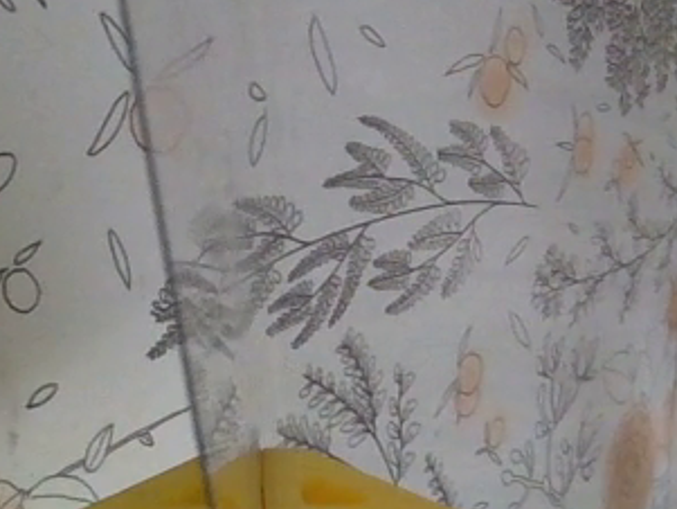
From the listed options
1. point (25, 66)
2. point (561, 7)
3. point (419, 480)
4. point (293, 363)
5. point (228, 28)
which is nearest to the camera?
point (25, 66)

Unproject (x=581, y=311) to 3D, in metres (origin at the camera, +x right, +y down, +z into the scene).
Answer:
(0.060, 0.014, 0.230)

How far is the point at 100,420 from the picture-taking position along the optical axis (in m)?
0.112

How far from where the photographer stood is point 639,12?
0.779 ft

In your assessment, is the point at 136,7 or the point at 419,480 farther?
the point at 419,480

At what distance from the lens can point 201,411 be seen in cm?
12.5

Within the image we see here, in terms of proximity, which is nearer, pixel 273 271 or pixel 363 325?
pixel 273 271

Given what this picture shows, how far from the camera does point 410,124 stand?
15.9 cm

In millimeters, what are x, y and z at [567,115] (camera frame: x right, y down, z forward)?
(53, -33, 210)

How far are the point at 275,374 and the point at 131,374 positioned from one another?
29 mm

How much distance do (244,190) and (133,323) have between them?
26 mm

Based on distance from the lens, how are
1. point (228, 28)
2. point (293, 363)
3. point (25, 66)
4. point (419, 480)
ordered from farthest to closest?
point (419, 480) > point (293, 363) > point (228, 28) > point (25, 66)

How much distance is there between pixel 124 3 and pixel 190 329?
4.5 centimetres

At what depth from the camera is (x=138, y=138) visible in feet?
0.362

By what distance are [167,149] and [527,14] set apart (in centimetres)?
10.4

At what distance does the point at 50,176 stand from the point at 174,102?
0.069ft

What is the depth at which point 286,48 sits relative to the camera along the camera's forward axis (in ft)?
0.427

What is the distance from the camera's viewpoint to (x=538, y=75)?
0.196 m

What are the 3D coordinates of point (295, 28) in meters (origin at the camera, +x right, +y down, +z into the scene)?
(-0.007, -0.034, 0.131)

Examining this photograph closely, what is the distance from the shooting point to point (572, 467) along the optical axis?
0.773ft

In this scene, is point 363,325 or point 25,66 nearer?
point 25,66

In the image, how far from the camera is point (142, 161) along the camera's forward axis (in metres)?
0.112

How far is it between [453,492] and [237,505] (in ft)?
0.384
